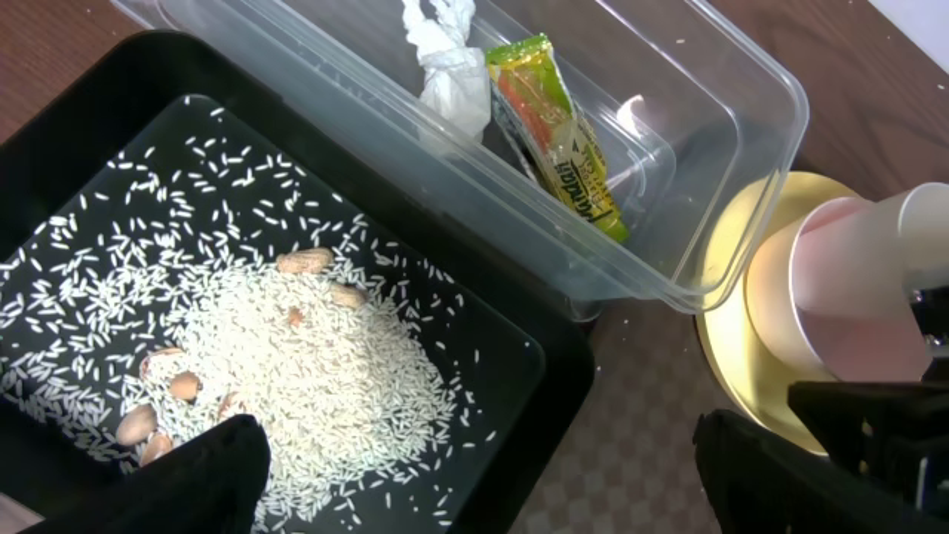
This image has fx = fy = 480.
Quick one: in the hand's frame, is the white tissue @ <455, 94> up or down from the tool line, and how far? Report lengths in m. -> The TCP, moving up or down in the end effector's frame to center on the white tissue @ <455, 94>, needs to go 0.043 metres up.
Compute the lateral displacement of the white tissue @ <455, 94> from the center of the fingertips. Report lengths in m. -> With respect to the gripper tips, the lateral displacement of the white tissue @ <455, 94> is 0.011 metres left.
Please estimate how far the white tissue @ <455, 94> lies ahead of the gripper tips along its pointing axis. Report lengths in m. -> Along where the gripper points, the separation between its tips and the white tissue @ <455, 94> is 0.195 metres.
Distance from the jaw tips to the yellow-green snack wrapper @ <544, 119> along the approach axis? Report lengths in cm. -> Moving straight along its axis, the tool tip reaches the level of the yellow-green snack wrapper @ <544, 119> after 21.5 centimetres.
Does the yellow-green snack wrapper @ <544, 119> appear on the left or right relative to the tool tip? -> Horizontally, the yellow-green snack wrapper @ <544, 119> is offset from the gripper to the right.
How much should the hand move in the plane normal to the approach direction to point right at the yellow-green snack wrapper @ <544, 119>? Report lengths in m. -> In gripper coordinates, pointing the fingers straight at the yellow-green snack wrapper @ <544, 119> calls for a shift of 0.039 metres right and 0.027 metres up.
